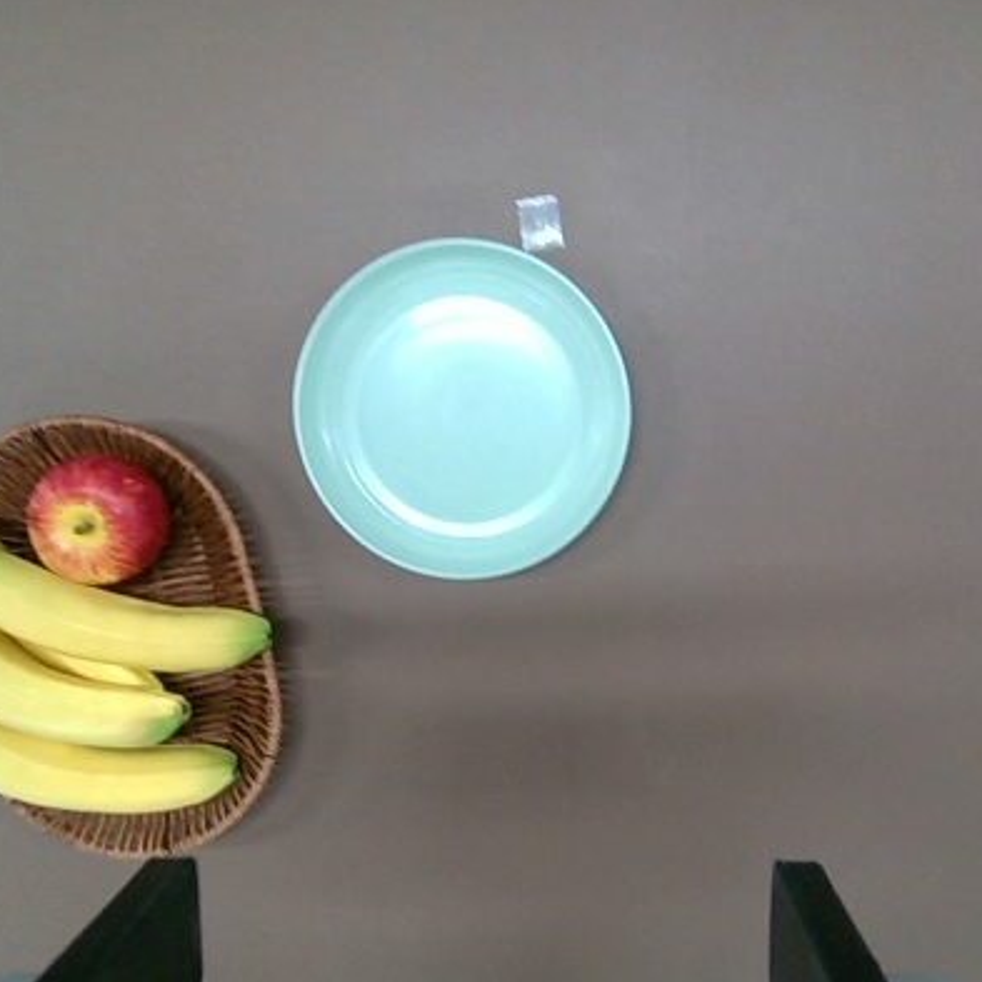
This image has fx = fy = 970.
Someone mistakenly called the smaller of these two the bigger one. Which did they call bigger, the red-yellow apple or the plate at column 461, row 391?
the red-yellow apple
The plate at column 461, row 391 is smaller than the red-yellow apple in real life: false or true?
false
